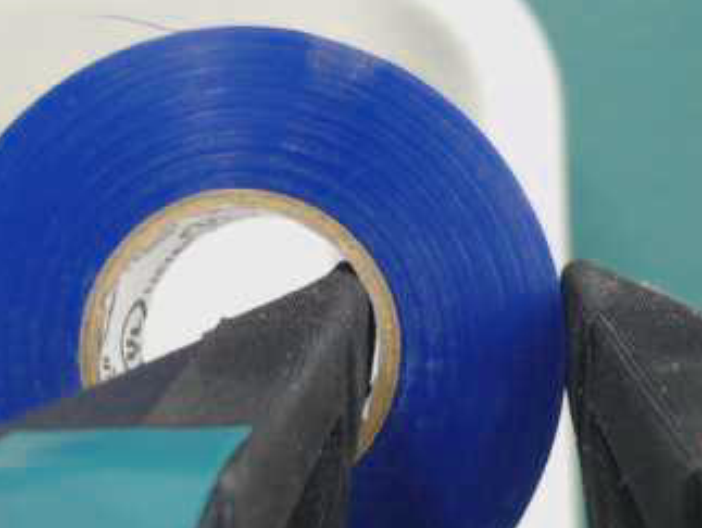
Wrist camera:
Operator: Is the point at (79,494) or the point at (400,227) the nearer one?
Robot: That's the point at (79,494).
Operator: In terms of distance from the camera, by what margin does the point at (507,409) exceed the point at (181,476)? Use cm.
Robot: About 5.7 centimeters further away.
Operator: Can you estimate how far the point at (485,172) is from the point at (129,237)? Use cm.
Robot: 3.7 centimeters
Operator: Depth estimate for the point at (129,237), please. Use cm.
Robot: Estimated at 14.2 centimeters.
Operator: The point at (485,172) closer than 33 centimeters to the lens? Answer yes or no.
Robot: Yes.
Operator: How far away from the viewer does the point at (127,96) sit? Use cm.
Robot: It's 14.2 centimeters away.
